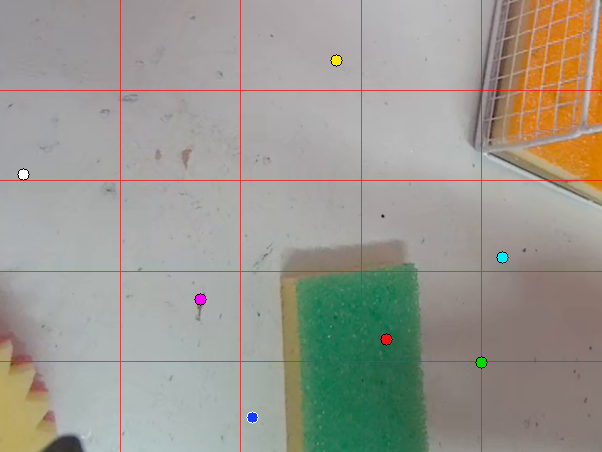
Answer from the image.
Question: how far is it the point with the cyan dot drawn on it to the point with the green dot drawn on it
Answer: 6.0 cm

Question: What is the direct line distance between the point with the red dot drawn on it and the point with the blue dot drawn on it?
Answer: 7.2 cm

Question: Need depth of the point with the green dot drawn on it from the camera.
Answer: 37.0 cm

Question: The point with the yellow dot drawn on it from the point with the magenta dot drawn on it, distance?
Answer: 13.4 cm

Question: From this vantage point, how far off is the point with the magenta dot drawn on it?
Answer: 30.0 cm

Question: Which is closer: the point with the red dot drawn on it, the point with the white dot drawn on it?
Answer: the point with the white dot drawn on it

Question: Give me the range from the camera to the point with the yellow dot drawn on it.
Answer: 32.8 cm

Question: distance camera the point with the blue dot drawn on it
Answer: 31.2 cm

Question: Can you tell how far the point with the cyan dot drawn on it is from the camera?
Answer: 37.7 cm

